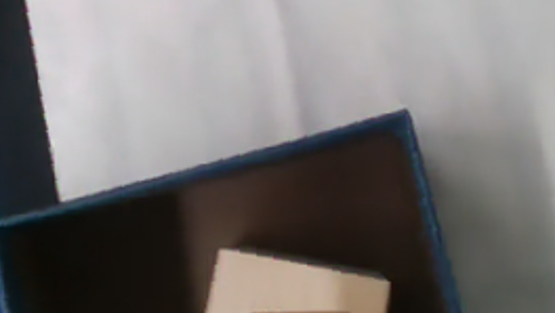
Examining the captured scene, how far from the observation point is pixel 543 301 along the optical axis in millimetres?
391

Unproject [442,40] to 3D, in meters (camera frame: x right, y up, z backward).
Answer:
(0.071, 0.049, -0.401)

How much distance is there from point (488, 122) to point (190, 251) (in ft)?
0.44

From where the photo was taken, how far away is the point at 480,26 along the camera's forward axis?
402 millimetres

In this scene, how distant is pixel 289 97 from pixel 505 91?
9.2 cm

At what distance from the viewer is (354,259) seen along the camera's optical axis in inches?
15.09

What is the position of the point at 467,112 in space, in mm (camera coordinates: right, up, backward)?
(81, 19, -398)

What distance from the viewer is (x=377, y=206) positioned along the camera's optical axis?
0.38m

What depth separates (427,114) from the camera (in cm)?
39.9

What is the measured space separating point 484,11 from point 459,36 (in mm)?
16

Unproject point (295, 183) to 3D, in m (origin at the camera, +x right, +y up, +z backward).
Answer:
(0.007, -0.011, -0.384)

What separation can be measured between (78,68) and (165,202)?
7.4cm

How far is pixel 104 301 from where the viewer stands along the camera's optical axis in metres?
0.38

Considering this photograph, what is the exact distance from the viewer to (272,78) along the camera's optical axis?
404mm

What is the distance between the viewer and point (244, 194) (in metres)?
0.39

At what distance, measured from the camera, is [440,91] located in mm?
399

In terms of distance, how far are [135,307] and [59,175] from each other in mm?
66
